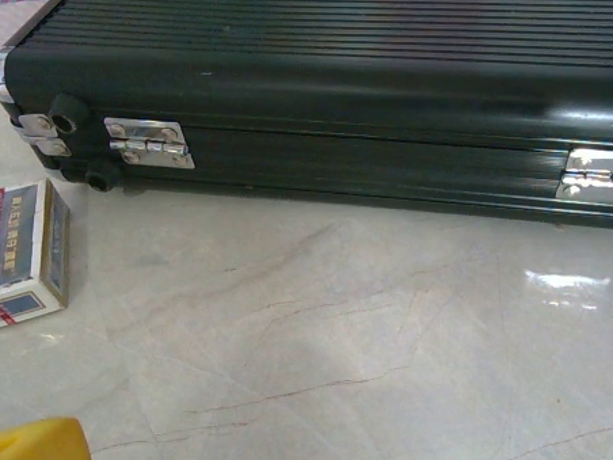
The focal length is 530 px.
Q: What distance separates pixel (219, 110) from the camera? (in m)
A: 0.196 m, roughly.
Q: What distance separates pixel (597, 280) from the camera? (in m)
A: 0.191 m, roughly.
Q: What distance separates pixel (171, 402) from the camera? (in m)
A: 0.179 m, roughly.
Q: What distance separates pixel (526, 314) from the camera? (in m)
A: 0.185 m, roughly.
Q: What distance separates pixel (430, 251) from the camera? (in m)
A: 0.208 m, roughly.
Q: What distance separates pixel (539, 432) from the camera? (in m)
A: 0.158 m, roughly.
